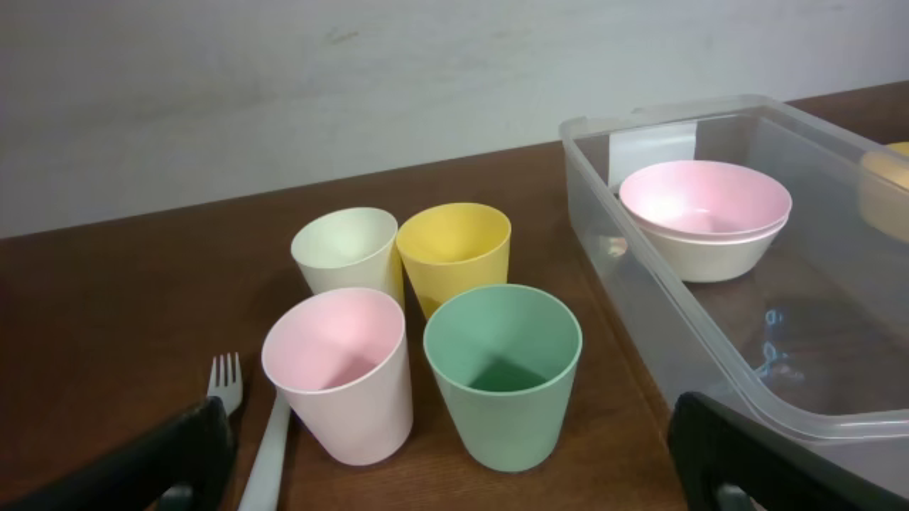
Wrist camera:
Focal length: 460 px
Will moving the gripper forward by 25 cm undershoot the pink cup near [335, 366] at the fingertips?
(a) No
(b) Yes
(a) No

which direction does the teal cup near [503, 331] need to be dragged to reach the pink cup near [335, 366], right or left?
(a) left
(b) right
(a) left

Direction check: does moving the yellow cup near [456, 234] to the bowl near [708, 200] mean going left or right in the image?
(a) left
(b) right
(b) right

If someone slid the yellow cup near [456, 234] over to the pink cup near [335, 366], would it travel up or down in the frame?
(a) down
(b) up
(a) down

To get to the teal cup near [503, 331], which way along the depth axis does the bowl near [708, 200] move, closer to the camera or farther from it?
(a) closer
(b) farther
(a) closer

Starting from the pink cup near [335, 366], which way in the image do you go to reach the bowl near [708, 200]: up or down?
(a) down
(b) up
(b) up

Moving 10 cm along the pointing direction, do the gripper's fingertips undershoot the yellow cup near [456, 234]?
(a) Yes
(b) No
(a) Yes

